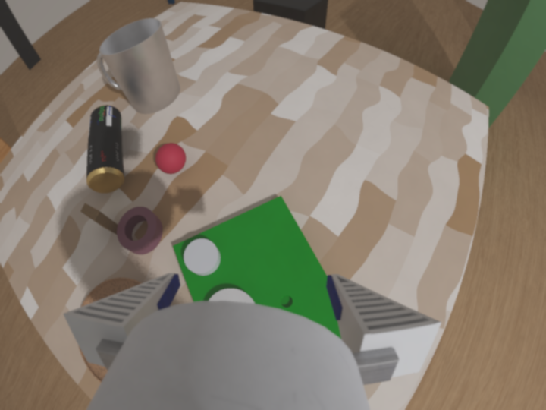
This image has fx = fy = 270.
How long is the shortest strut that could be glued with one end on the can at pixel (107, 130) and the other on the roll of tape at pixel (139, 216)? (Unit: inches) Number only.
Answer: 1.9
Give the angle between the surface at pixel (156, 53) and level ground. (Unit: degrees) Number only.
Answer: 89
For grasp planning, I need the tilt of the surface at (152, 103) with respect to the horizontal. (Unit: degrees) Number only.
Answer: 87
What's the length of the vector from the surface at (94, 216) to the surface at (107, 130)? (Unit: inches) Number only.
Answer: 5.2
